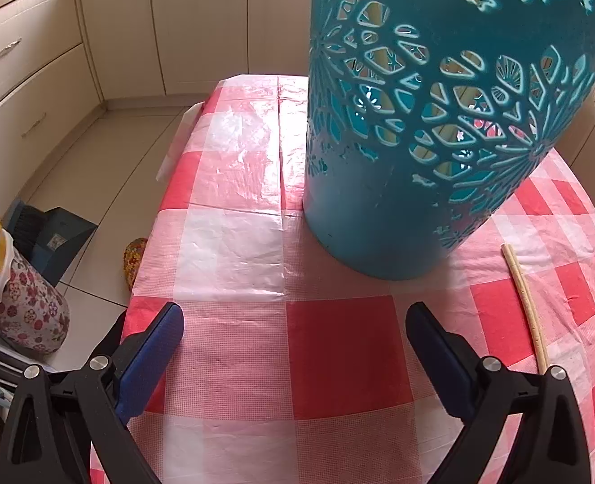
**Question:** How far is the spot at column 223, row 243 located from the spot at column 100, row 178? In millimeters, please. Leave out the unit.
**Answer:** 917

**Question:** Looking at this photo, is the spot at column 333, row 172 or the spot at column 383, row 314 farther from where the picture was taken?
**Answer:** spot at column 383, row 314

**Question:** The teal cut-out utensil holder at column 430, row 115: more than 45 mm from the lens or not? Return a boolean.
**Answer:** True

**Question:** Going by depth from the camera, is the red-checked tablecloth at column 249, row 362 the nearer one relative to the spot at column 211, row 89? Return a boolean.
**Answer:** True

